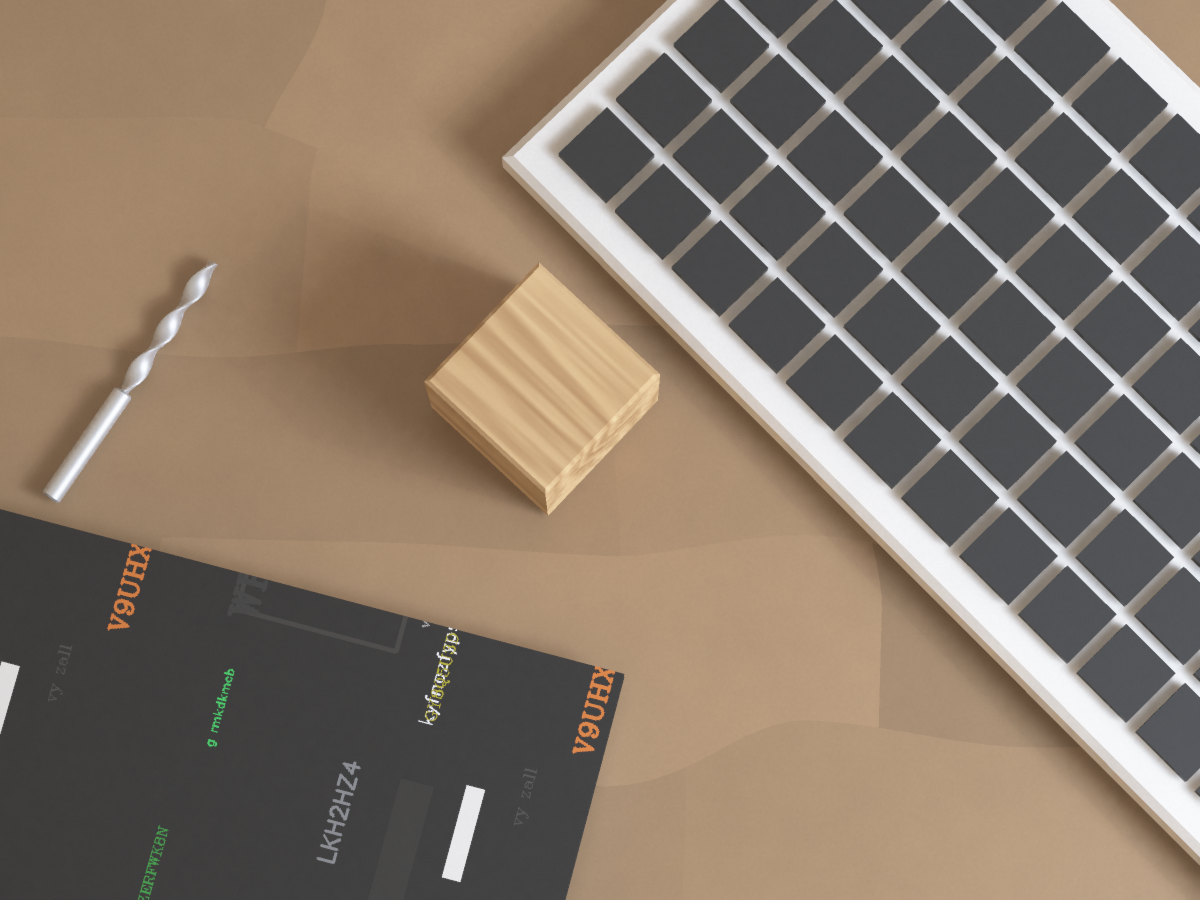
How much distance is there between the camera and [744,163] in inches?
33.16

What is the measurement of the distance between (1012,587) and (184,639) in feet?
0.630

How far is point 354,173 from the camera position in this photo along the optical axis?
859 mm

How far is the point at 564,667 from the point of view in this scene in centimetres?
83.1

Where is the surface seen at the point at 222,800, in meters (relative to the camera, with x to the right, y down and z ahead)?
(-0.087, 0.081, 0.827)

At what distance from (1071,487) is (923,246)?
67 mm

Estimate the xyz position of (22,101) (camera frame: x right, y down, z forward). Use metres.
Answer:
(-0.139, -0.084, 0.862)

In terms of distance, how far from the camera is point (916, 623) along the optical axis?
843 mm

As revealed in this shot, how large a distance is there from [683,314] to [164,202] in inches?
5.05

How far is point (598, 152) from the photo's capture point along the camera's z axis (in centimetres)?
84.3

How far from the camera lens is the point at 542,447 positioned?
811 millimetres

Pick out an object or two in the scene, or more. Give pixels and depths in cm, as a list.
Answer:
- cube (543, 388): 81.3 cm

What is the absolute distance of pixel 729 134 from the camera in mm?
843

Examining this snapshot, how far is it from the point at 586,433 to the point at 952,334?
0.305 ft

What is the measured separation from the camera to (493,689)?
83.1cm
